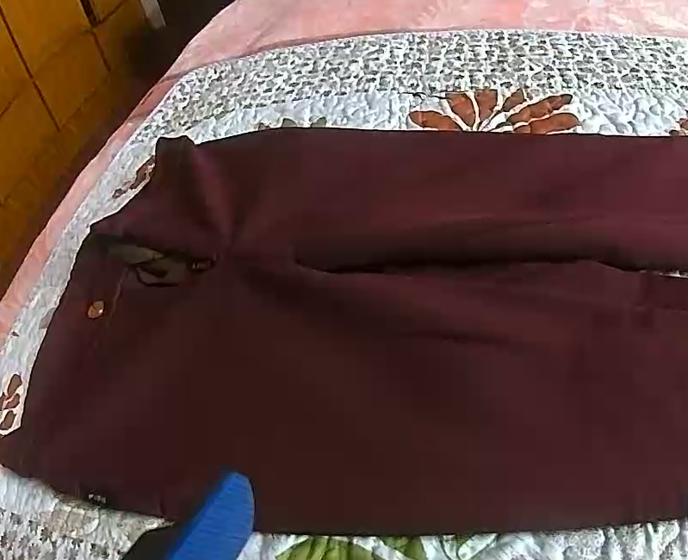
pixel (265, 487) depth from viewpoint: 0.285 m
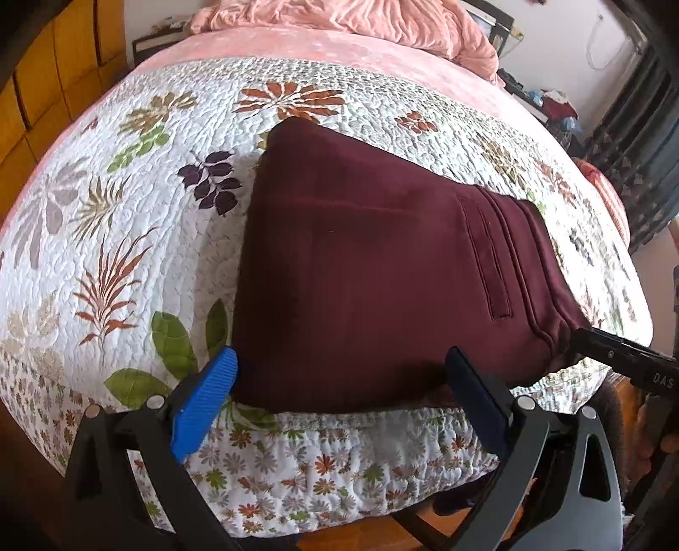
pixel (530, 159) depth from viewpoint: 0.438 m
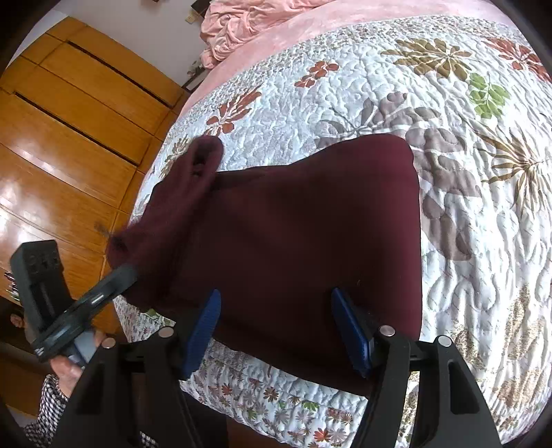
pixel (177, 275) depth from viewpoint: 0.188 m
